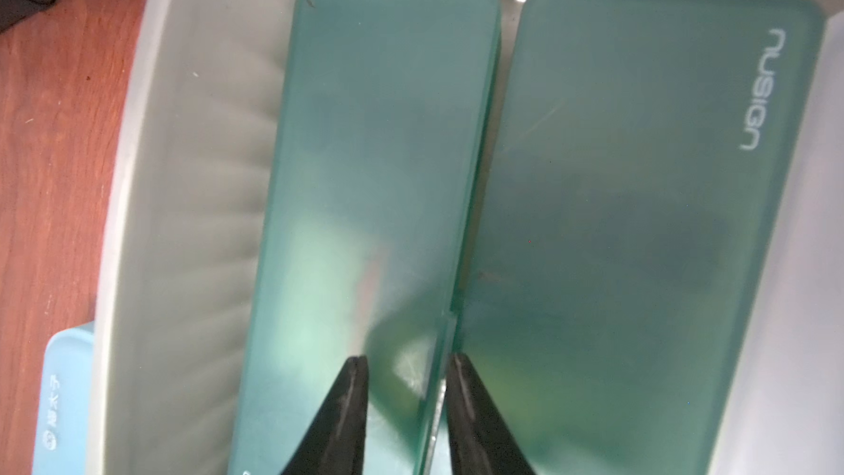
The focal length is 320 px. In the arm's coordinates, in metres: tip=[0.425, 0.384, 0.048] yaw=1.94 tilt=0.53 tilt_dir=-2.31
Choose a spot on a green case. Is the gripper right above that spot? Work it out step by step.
Green case: pixel (391, 47)
Spot straight below the gripper: (414, 378)
Gap right in the image ~ -0.007 m
Gap up in the image ~ 0.093 m
Image right, in the arm's axes = (cos(yaw), sin(yaw)) = (cos(1.94), sin(1.94)) = (-0.361, 0.933)
Image up, in the arm's axes = (-sin(yaw), cos(yaw)) = (-0.933, -0.361)
Move = gap right * image right + gap up * image up = -0.007 * (-0.361, 0.933) + 0.093 * (-0.933, -0.361) = (-0.084, -0.040) m
New position = tip + move = (0.425, 0.384) + (-0.084, -0.040) = (0.341, 0.344) m
Distance to move = sqrt((-0.084)**2 + (-0.040)**2) = 0.093 m
Lined up (within 0.02 m)? 0.093 >= 0.02, so no
